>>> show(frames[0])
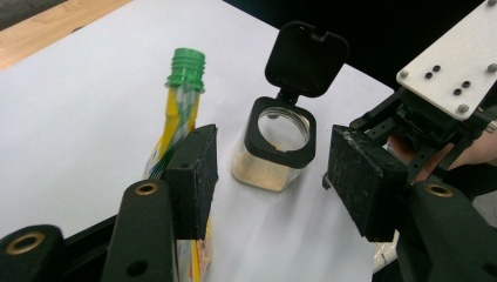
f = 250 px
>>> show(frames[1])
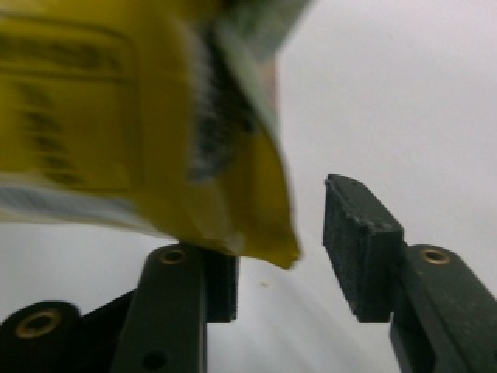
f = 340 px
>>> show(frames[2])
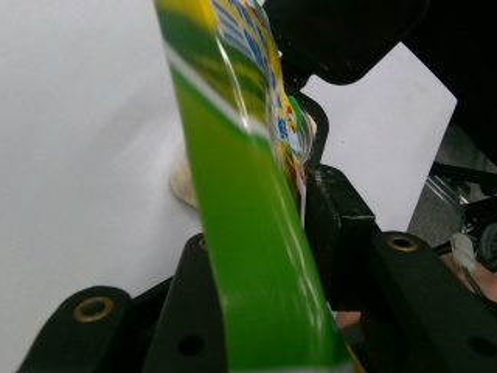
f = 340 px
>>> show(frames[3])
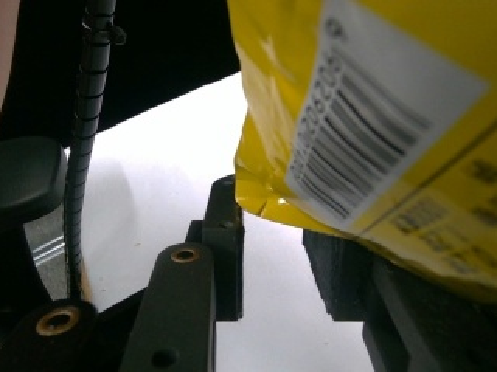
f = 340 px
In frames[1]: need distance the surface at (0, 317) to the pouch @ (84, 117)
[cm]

15.2 cm.

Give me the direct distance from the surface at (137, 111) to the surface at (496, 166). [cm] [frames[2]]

173.0 cm.

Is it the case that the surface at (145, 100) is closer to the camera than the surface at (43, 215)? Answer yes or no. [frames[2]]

No.

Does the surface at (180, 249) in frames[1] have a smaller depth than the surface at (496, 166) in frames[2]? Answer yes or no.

Yes.

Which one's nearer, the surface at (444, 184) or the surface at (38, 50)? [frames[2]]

The surface at (38, 50).

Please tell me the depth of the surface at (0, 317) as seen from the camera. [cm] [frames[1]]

15.2 cm.

